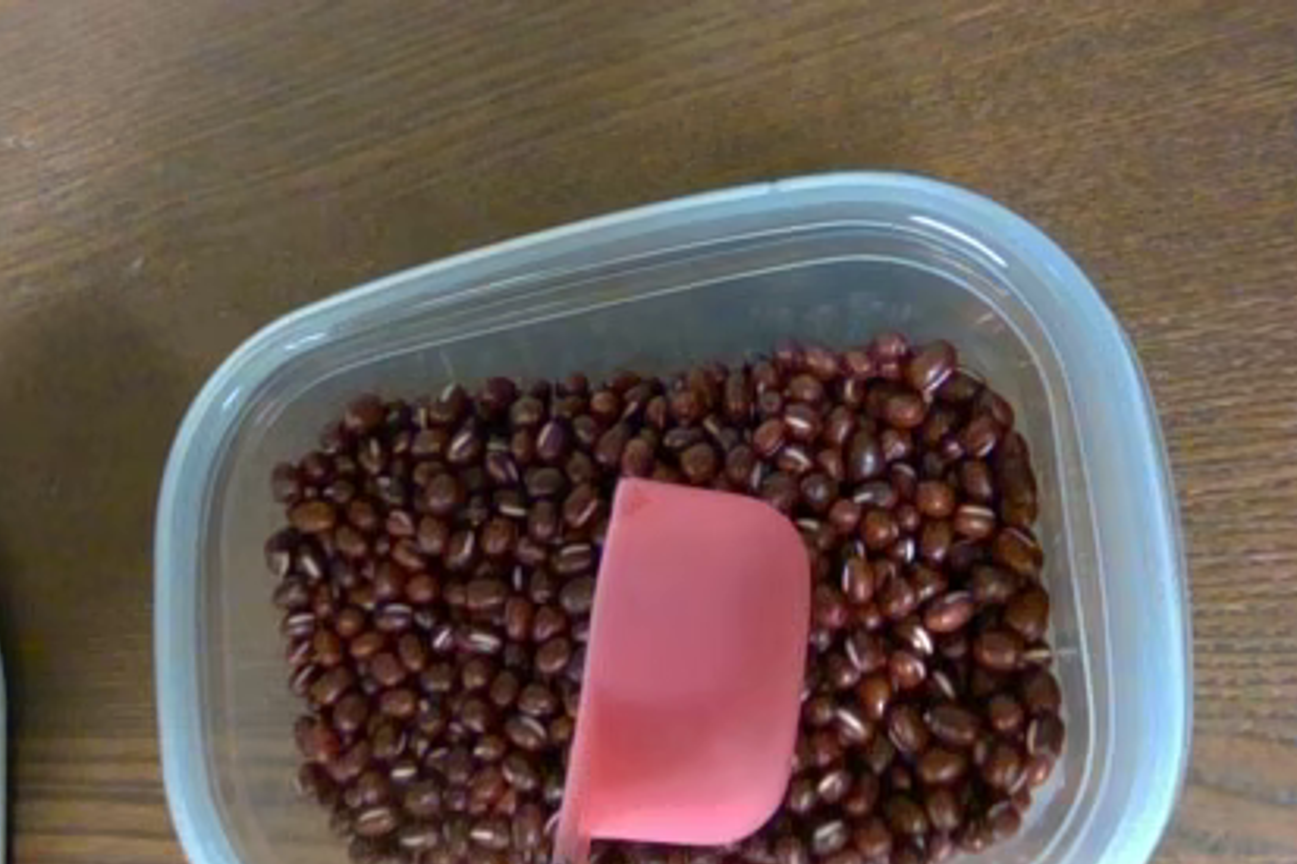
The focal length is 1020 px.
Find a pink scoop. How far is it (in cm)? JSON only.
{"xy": [698, 614], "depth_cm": 11.1}
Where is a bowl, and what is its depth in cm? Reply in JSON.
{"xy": [836, 256], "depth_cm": 15.0}
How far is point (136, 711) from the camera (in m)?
0.285
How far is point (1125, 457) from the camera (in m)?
0.127
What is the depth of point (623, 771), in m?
0.106
